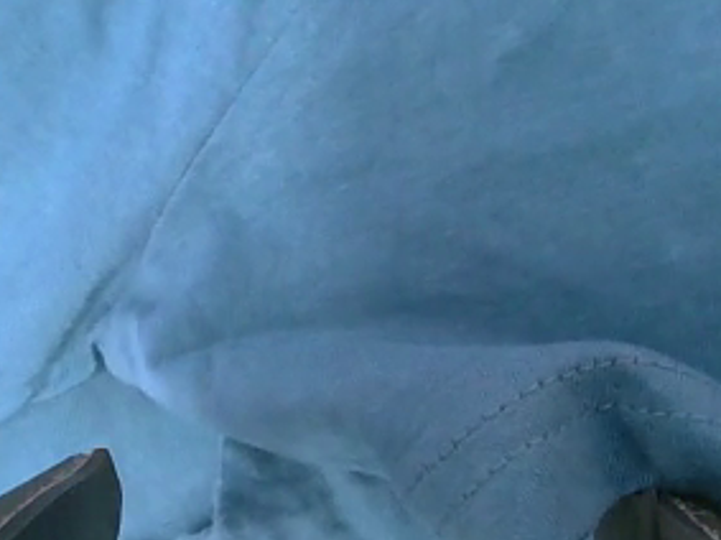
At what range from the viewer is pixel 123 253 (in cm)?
20.0

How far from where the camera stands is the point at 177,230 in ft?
0.63

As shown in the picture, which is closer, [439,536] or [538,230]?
[439,536]

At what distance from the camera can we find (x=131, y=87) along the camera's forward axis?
0.20 meters

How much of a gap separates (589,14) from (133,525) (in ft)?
0.44

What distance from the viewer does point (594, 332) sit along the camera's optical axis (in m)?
0.16

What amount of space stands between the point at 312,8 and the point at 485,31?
0.03 m

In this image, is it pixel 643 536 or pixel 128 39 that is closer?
pixel 643 536

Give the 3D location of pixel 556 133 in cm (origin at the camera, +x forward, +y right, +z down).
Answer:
(16.8, 3.2, -2.2)

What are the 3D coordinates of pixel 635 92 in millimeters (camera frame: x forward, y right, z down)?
(162, 44, -28)

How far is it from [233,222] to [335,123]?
0.03 metres

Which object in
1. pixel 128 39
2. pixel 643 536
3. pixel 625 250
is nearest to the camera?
pixel 643 536

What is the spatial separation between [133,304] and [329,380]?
5.1cm

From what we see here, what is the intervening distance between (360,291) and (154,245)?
4.4cm

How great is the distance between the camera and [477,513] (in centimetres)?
14.1

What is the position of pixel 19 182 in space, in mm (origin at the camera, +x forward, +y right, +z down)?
(215, -72, -18)

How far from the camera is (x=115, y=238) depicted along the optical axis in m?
0.20

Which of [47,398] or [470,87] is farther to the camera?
[47,398]

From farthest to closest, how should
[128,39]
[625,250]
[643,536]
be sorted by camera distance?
[128,39]
[625,250]
[643,536]

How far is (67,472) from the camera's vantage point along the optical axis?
0.444 feet

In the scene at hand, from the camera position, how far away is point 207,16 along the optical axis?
196mm

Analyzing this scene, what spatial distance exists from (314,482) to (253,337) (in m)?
0.03

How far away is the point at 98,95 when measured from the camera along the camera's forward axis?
8.14 inches
